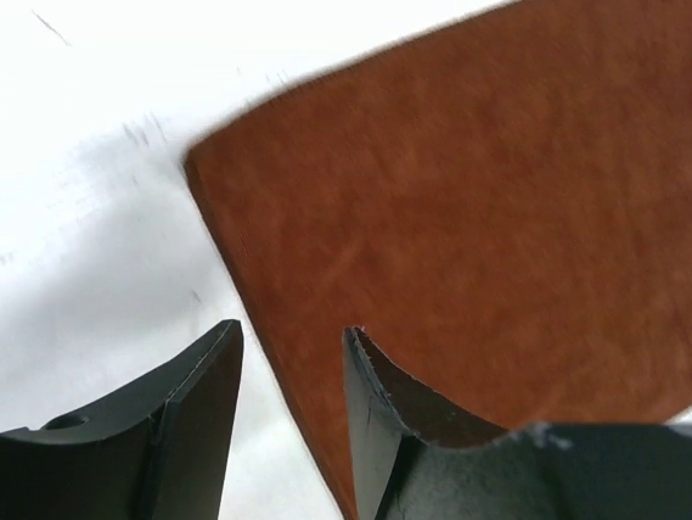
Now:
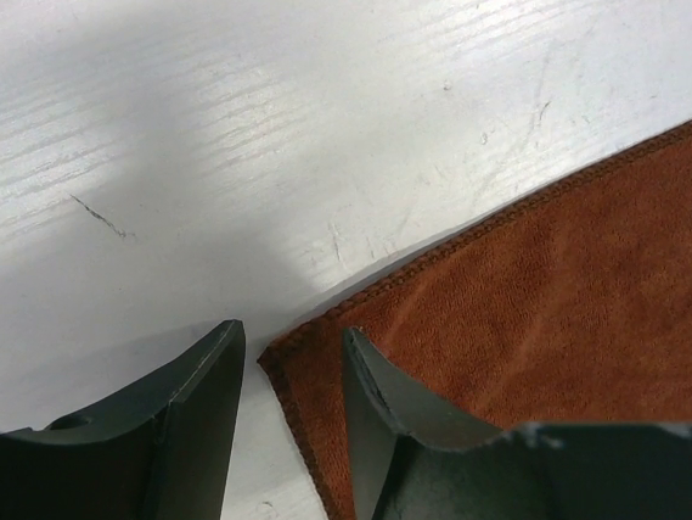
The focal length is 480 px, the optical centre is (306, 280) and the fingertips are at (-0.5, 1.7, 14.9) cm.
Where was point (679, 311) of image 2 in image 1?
[536, 158]
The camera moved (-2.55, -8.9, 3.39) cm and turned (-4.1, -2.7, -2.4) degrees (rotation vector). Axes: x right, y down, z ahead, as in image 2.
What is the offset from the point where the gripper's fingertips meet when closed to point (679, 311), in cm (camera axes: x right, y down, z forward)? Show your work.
In image 1: (536, 158)
Lens distortion: small
With the camera's turn undone = (536, 158) rotated by (4.1, 2.7, 2.4) degrees = (576, 128)
Parallax in y = 128 - 311 = -183 px
Pixels from centre = 128 - 280 = -152 px
Depth = (focal length · move down - pixels from centre · move ahead) / parallax = (480 · (-8.9) - (-152) · 3.39) / (-183) = (-4272 - (-515.28)) / (-183) = -3756.72 / (-183) = 20.5 cm
Right of the camera ≈ 16.2 cm
Down from the camera ≈ 1.3 cm
Offset = (right, down, depth) - fingertips = (16.2, 1.3, 20.5) - (-0.5, 1.7, 14.9) = (16.7, -0.4, 5.6) cm
If I closed now, would that point be between the fingertips? no
